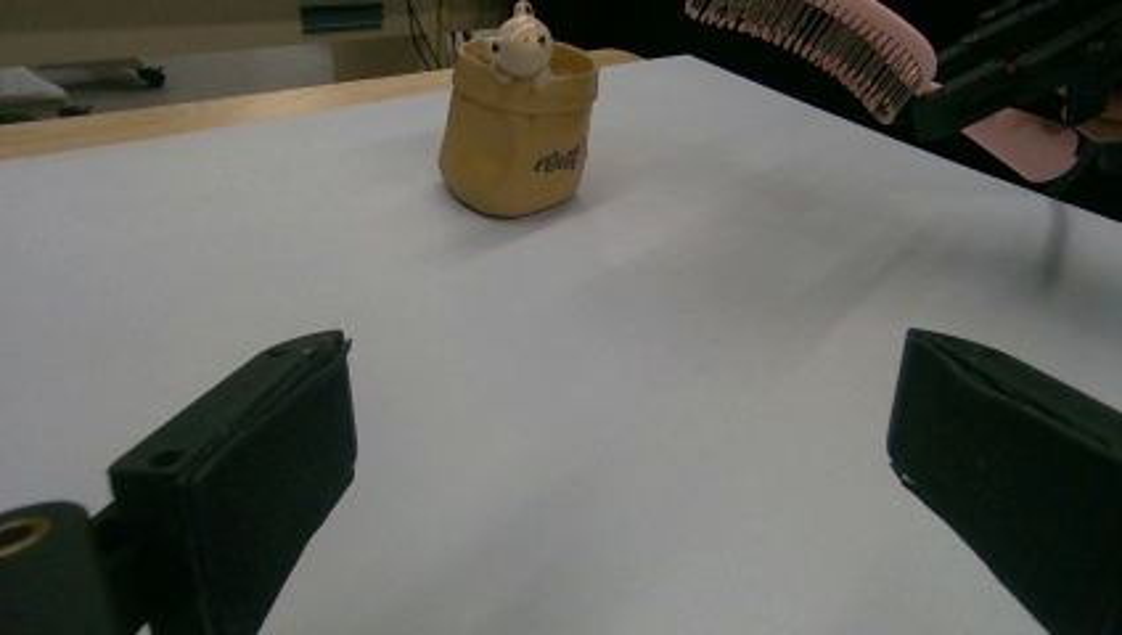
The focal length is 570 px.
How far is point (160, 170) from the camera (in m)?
0.305
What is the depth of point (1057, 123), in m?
0.284
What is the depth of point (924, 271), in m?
0.351
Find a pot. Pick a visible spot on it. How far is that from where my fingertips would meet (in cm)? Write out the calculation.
Where the fingertips would meet: at (613, 350), depth ≈ 11.2 cm
Pot: at (519, 130), depth ≈ 28.6 cm
Ahead = object depth - fingertip depth = 28.6 - 11.2 = 17.4 cm
Right of the fingertips ≈ -3.0 cm
Down from the fingertips ≈ -9.9 cm
Distance = √(ahead² + right² + down²) = √(17.4² + (-3.0)² + (-9.9)²) = 20.2 cm
